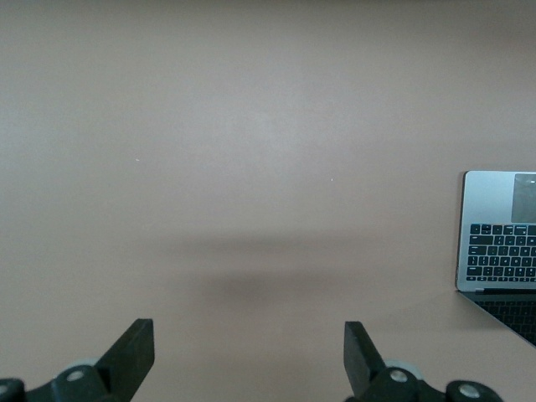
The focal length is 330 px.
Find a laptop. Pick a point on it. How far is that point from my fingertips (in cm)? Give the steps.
Where the fingertips would meet: at (250, 327), depth ≈ 16.4 cm
Laptop: at (496, 272), depth ≈ 56.2 cm
Forward = object depth - fingertip depth = 56.2 - 16.4 = 39.8 cm
Right of the fingertips ≈ 40.5 cm
Down from the fingertips ≈ 5.7 cm
Straight-line distance = sqrt(forward^2 + right^2 + down^2) = sqrt(39.8^2 + 40.5^2 + 5.7^2) = 57.1 cm
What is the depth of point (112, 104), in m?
0.54
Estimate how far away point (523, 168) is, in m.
0.55
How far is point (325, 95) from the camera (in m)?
0.54
